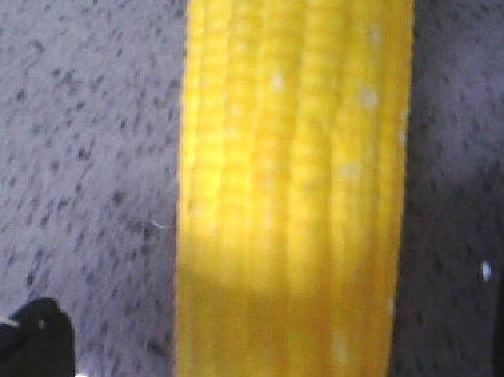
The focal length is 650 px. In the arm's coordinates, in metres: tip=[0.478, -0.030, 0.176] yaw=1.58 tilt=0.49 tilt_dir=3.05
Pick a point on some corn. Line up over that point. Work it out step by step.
Corn: pixel (295, 152)
Spot straight below the gripper: (291, 334)
Offset right in the picture ≈ 0.002 m
Offset up in the picture ≈ 0.035 m
Picture right, in the arm's axes = (cos(yaw), sin(yaw)) = (cos(1.58), sin(1.58)) = (-0.009, 1.000)
Picture up, in the arm's axes = (-sin(yaw), cos(yaw)) = (-1.000, -0.009)
Move = offset right × picture right + offset up × picture up = 0.002 × (-0.009, 1.000) + 0.035 × (-1.000, -0.009) = (-0.035, 0.002) m
New position = tip + move = (0.478, -0.030) + (-0.035, 0.002) = (0.443, -0.028) m
Distance to move = √((-0.035)² + 0.002²) = 0.035 m
Lined up already (within 0.02 m)? 0.035 ≥ 0.02, so no
